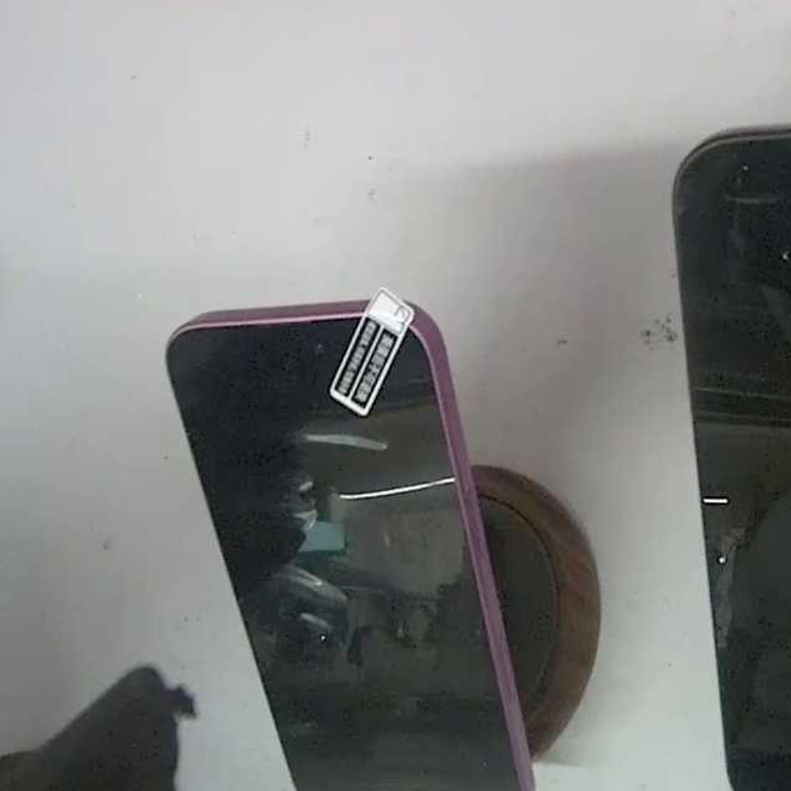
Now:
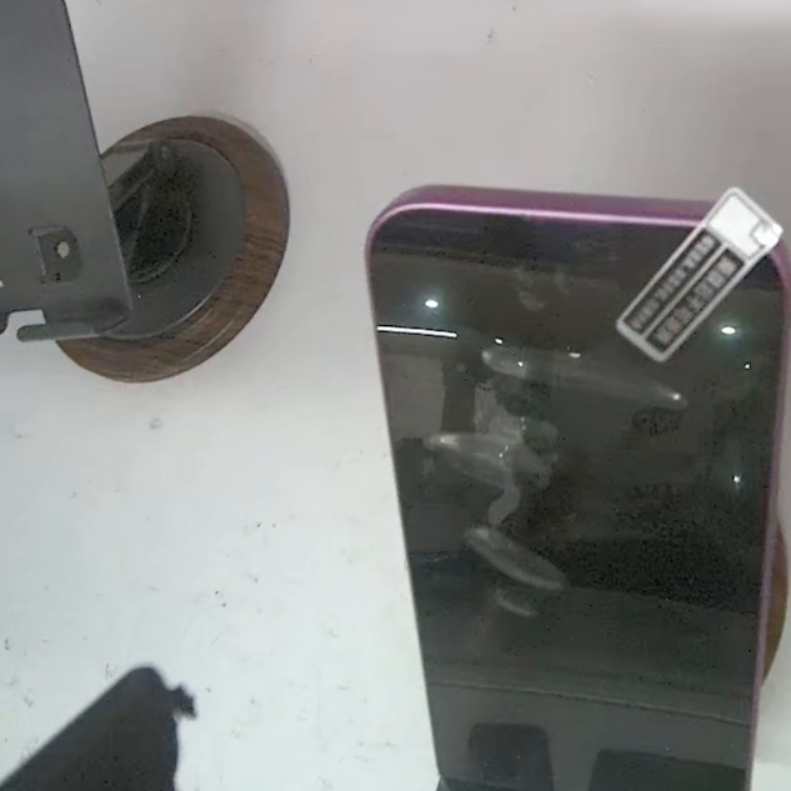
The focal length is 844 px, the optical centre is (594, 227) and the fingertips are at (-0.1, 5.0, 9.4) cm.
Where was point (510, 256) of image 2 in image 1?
[254, 355]
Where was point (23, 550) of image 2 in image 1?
[1, 667]
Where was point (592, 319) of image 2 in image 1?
[316, 393]
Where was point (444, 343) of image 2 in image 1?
[226, 428]
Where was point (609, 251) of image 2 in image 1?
[316, 342]
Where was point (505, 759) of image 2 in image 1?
[340, 767]
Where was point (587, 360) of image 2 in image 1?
[320, 424]
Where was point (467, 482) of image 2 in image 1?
[271, 539]
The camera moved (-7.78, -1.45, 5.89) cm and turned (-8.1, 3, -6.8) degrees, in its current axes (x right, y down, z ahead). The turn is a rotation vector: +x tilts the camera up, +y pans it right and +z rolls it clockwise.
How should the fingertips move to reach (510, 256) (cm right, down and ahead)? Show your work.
In image 1: (254, 355)
Lens distortion: small
Corrected for the turn = (254, 355) rotated by (8.1, -3, 6.8) degrees = (199, 192)
Disparity in x = 199 - 510 = -311 px
Pixels from centre = 199 - 594 = -395 px
Depth = (focal length * move right - pixels from centre * move ahead) / disparity = (844 * (-7.78) - (-395) * 5.89) / (-311) = (-6566.32 - (-2326.55)) / (-311) = -4239.77 / (-311) = 13.6 cm
Right of the camera = (x - centre x) * depth / focal length = (510 - 594) * 13.6 / 844 = -1.4 cm
Down from the camera = (y - centre y) * depth / focal length = (256 - 227) * 13.6 / 844 = 0.5 cm
Offset = (right, down, depth) - fingertips = (-1.4, 0.5, 13.6) - (-0.1, 5.0, 9.4) = (-1.3, -4.5, 4.2) cm
Between the fingers? no
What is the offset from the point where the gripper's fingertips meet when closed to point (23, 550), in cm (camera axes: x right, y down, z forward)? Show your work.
In image 1: (1, 667)
Lens distortion: small
Corrected for the turn = (1, 667) rotated by (8.1, -3, 6.8) degrees = (-73, 466)
Disparity in x = -73 - 23 = -96 px
Pixels from centre = -73 - 594 = -667 px
Depth = (focal length * move right - pixels from centre * move ahead) / disparity = (844 * (-7.78) - (-667) * 5.89) / (-96) = (-6566.32 - (-3928.63)) / (-96) = -2637.69 / (-96) = 27.5 cm
Right of the camera ~ -18.7 cm
Down from the camera ~ 9.9 cm
Offset = (right, down, depth) - fingertips = (-18.7, 9.9, 27.5) - (-0.1, 5.0, 9.4) = (-18.6, 4.9, 18.1) cm
Between the fingers? no
